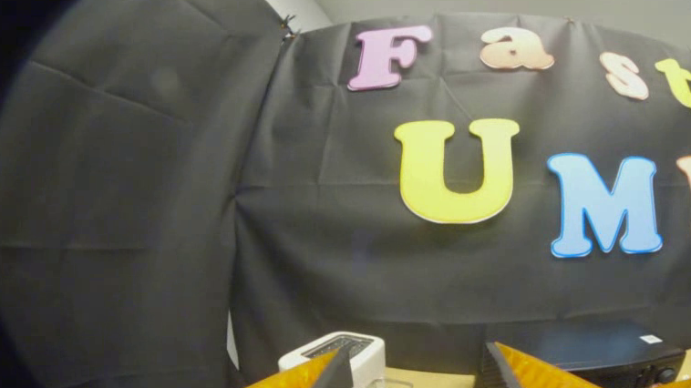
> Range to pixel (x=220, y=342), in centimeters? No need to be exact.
Approximately 70 centimeters.
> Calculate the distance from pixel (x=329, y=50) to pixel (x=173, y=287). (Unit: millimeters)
1122 millimeters or so.
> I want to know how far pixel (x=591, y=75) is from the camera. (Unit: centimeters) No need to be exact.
It's about 66 centimeters away.
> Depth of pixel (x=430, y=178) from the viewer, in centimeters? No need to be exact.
Approximately 78 centimeters.
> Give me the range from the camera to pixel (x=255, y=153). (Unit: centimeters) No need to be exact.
I'd say 98 centimeters.
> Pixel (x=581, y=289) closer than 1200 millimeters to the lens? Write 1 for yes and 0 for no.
1
